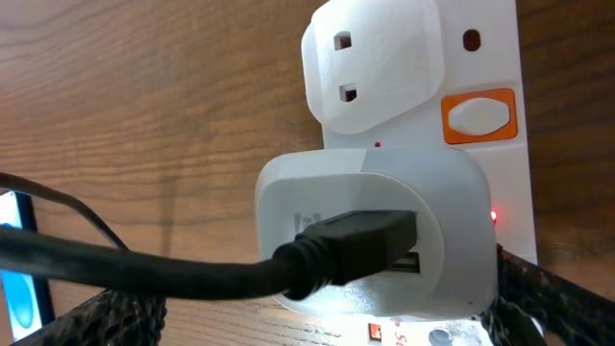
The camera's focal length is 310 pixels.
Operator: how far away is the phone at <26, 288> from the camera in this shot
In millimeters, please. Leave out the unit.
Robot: 287
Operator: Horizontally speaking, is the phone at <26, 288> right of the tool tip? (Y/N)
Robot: N
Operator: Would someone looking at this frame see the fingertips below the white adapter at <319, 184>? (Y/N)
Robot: Y
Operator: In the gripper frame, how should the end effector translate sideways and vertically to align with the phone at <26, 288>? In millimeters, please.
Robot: left: 259 / down: 147
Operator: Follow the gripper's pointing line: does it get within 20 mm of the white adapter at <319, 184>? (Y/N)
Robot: N
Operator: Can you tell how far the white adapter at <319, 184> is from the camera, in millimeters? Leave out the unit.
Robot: 83
